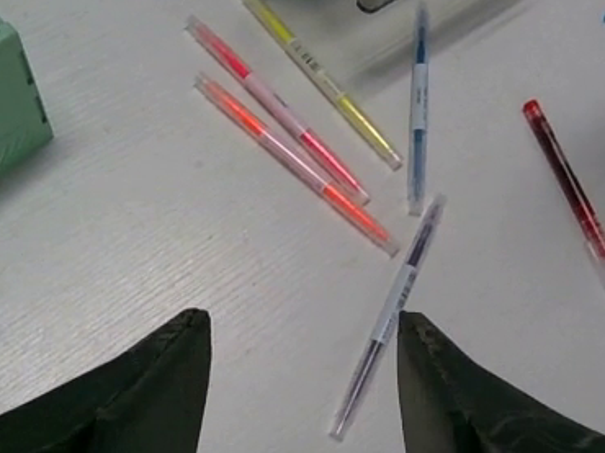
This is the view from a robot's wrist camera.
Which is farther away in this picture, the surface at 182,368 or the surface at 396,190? surface at 396,190
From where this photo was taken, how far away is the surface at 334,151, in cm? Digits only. 38.6
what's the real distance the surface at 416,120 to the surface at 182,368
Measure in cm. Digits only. 30.9
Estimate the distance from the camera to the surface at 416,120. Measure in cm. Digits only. 40.0
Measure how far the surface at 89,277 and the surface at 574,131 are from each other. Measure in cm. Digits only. 32.0
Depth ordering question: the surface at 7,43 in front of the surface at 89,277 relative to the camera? yes
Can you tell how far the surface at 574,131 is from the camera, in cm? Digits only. 42.6
